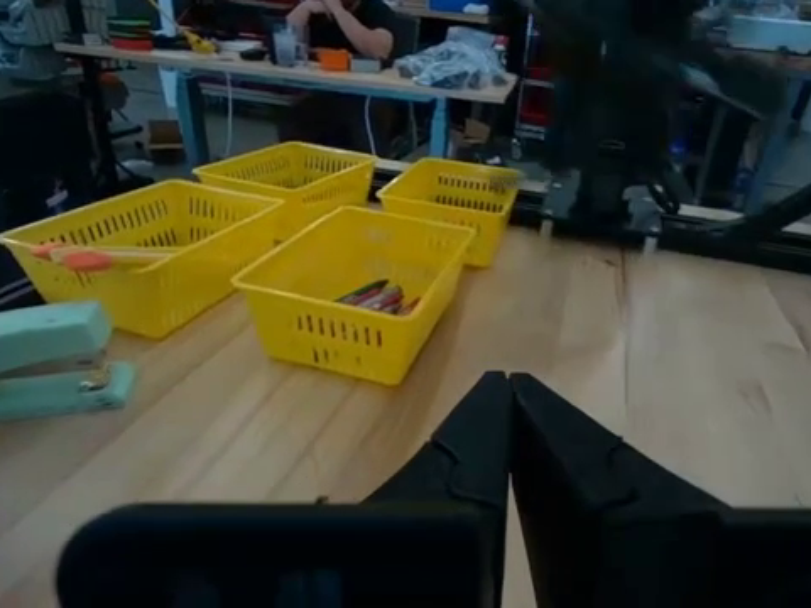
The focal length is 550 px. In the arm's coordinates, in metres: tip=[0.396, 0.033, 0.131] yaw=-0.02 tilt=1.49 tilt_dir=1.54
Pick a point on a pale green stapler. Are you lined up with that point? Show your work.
Pale green stapler: at (16, 365)
Going straight down, the gripper lands: below the picture
Error right in the picture: about -0.224 m
Error up in the picture: about 0.139 m
Picture right, in the arm's axes = (cos(yaw), sin(yaw)) = (cos(-0.02), sin(-0.02)) = (1.000, -0.020)
Picture up, in the arm's axes = (-sin(yaw), cos(yaw)) = (0.020, 1.000)
Move = error right * picture right + error up * picture up = -0.224 * (1.000, -0.020) + 0.139 * (0.020, 1.000) = (-0.221, 0.143) m
Target = tip + move = (0.396, 0.033) + (-0.221, 0.143) = (0.175, 0.176) m
Distance to move = sqrt((-0.221)^2 + 0.143^2) = 0.263 m
Lined up (within 0.02 m)? 0.263 >= 0.02, so no
